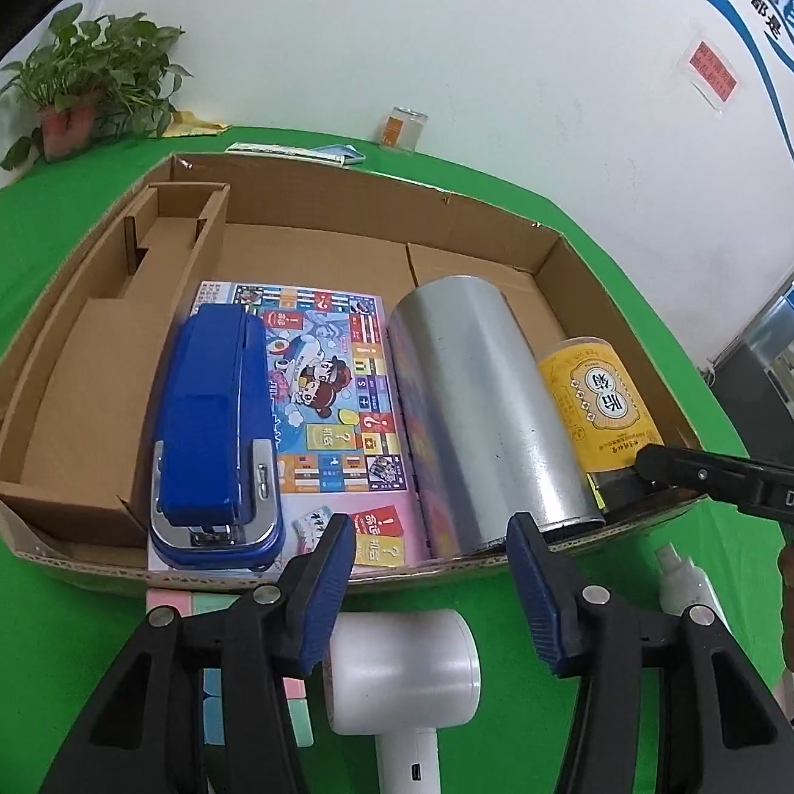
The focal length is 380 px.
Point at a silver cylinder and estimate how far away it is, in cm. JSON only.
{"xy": [488, 439], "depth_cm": 16.8}
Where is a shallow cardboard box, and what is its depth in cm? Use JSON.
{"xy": [322, 229], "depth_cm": 34.5}
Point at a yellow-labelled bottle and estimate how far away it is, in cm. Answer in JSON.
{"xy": [604, 411], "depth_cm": 20.3}
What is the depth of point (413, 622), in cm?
13.5
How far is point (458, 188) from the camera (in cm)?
63.5
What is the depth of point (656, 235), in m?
1.09
